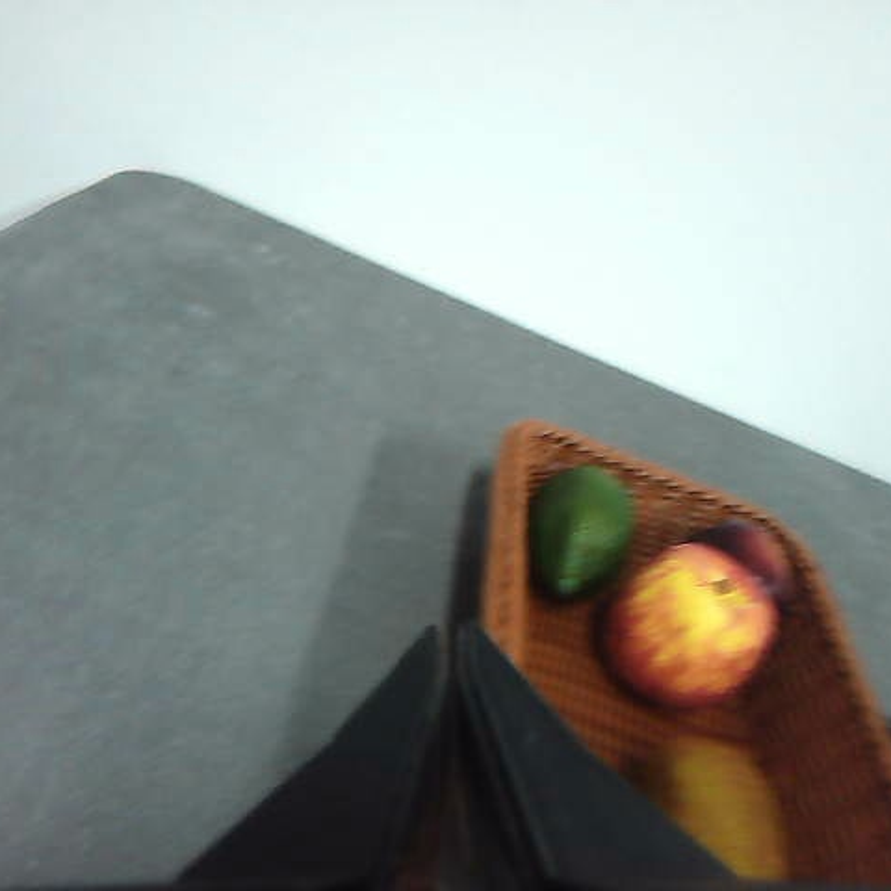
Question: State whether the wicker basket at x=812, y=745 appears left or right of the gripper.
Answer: Right, I think.

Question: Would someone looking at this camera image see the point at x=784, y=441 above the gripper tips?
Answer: Yes.

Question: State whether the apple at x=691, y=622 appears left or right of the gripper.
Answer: Right, I think.

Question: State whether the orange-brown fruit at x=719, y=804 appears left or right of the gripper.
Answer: Right, I think.

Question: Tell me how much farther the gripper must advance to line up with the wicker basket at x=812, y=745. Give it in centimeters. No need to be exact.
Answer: 21 centimeters or so.

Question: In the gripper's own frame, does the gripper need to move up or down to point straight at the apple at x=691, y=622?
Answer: For pointing at the apple at x=691, y=622, the required vertical shift in the gripper's own frame is down.

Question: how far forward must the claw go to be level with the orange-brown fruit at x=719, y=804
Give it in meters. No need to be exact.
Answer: 0.14 meters along the approach axis.

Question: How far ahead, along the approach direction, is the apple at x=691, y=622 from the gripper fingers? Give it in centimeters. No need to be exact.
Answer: 21 centimeters more.

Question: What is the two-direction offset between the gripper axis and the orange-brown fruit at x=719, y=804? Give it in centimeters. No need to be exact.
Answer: It's 10 centimeters to the right and 16 centimeters down.

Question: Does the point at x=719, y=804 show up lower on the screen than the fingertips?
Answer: Yes.

